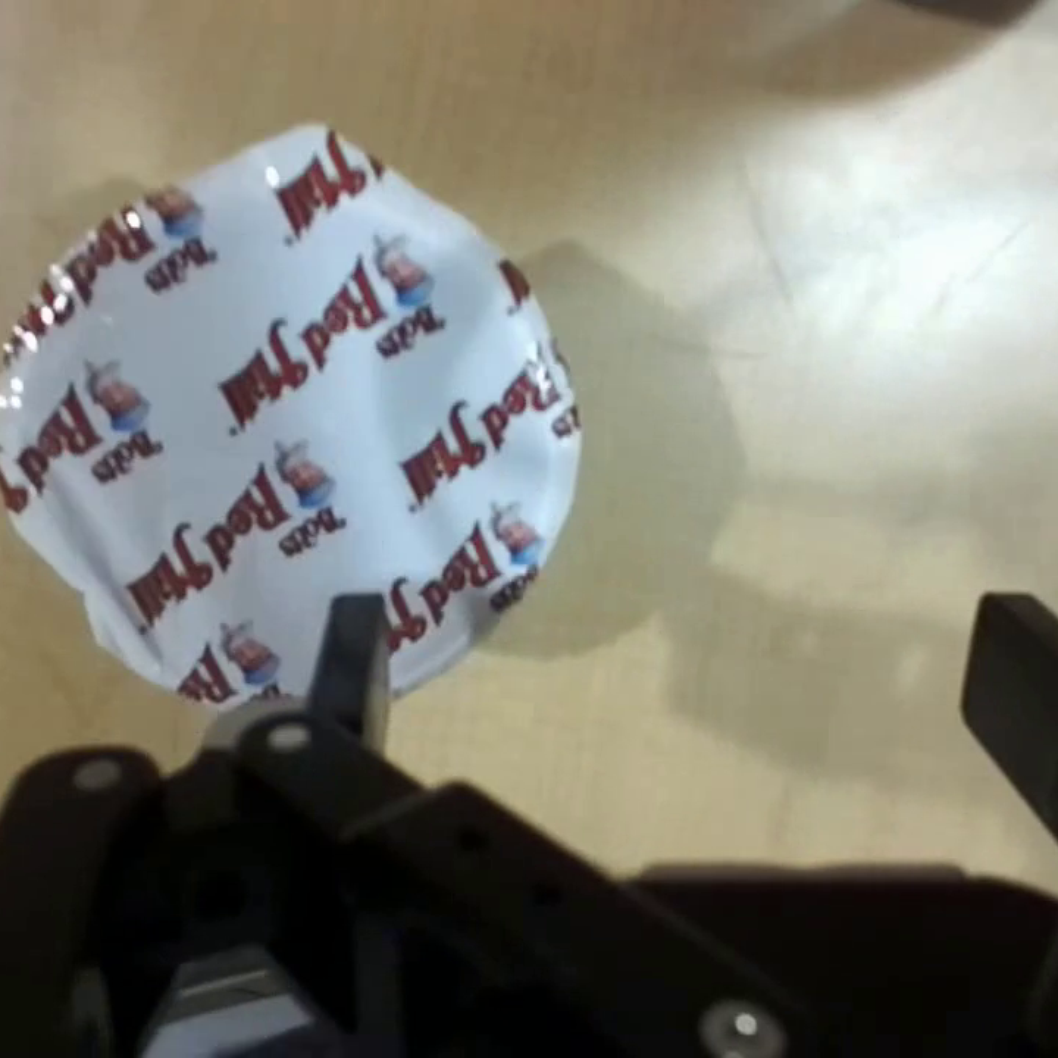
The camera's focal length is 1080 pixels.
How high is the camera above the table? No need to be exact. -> The lens's height over the table is 27 cm.
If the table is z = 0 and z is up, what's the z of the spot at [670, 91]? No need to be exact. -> The spot at [670, 91] is 0 cm above the table.
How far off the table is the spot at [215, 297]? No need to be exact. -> Measured up from the table, the spot at [215, 297] is at 8 cm.
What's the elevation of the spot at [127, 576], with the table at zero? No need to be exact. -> Relative to the table, the height of the spot at [127, 576] is 8 cm.
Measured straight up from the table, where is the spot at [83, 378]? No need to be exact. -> Measured up from the table, the spot at [83, 378] is at 8 cm.
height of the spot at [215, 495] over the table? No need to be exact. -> Relative to the table, the height of the spot at [215, 495] is 8 cm.
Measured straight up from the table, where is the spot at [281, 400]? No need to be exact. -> Measured up from the table, the spot at [281, 400] is at 8 cm.
